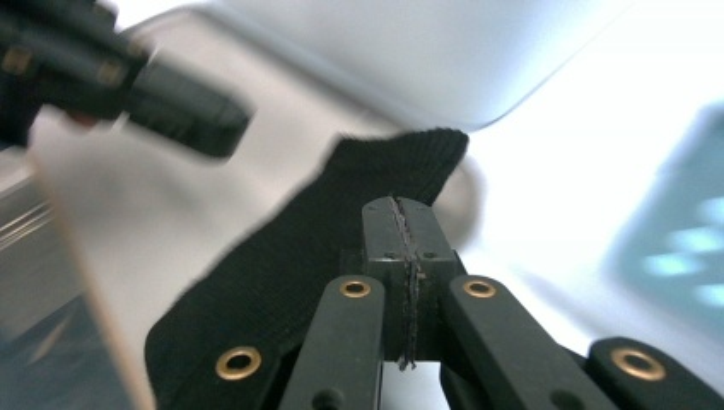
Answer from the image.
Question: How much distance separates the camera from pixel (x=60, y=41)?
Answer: 0.117 meters

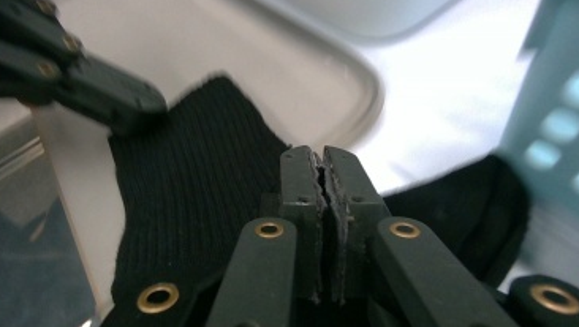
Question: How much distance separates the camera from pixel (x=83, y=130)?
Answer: 0.197 meters

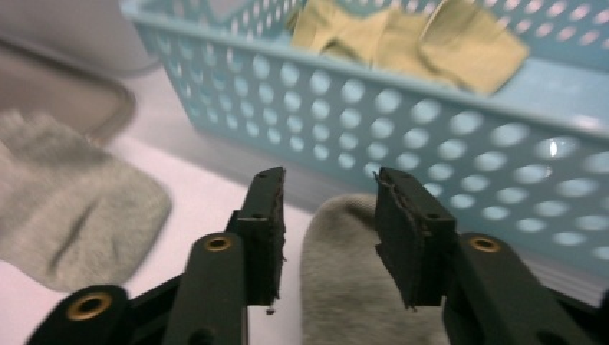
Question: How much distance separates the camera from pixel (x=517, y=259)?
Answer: 0.063 meters

